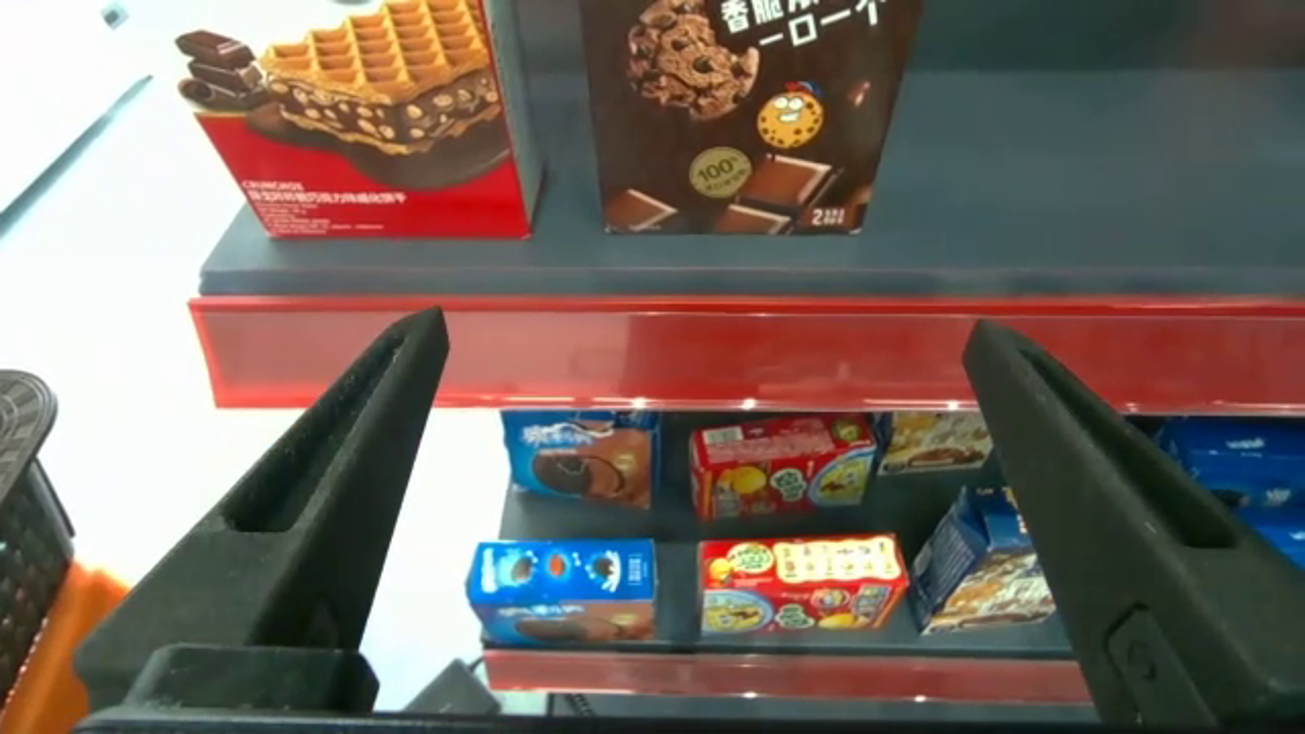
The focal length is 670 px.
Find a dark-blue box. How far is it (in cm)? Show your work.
Pixel: (559, 592)
Opposite edges: (467, 592), (655, 592)
Apparent span = 655 - 467 = 188 px
True span ~ 13.2 cm
Depth = focal length * true span / apparent span = 670 * 13.2 / 188 = 47.0 cm
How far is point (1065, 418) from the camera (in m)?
0.098
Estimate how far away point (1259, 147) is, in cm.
27.0
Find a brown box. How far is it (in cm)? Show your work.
Pixel: (741, 84)
Opposite edges: (594, 117), (890, 117)
Apparent span = 890 - 594 = 296 px
True span ~ 9.0 cm
Depth = focal length * true span / apparent span = 670 * 9.0 / 296 = 20.4 cm
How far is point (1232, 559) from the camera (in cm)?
7.5
